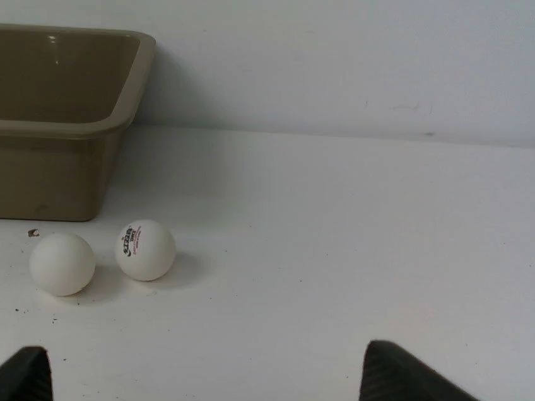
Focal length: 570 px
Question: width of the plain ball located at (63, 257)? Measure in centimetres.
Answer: approximately 4.0 cm

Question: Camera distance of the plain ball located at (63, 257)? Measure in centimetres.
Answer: approximately 35.1 cm

